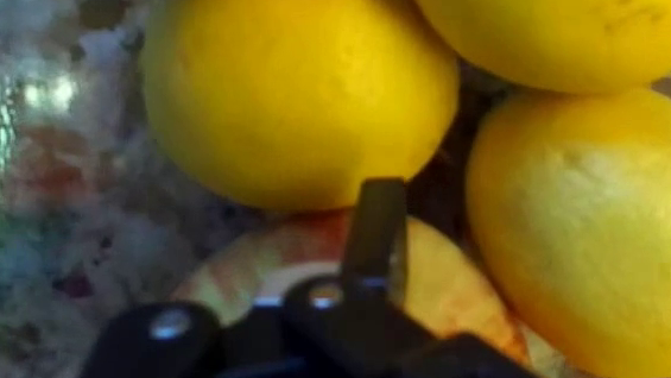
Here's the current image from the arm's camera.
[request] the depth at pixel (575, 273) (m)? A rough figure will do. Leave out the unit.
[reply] 0.16
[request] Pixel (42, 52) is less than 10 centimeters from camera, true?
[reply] No
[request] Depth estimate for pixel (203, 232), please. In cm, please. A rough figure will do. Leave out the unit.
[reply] 23
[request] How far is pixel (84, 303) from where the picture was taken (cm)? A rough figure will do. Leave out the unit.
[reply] 24
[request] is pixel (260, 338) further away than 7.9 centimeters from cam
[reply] Yes
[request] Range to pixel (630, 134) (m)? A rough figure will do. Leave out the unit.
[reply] 0.16
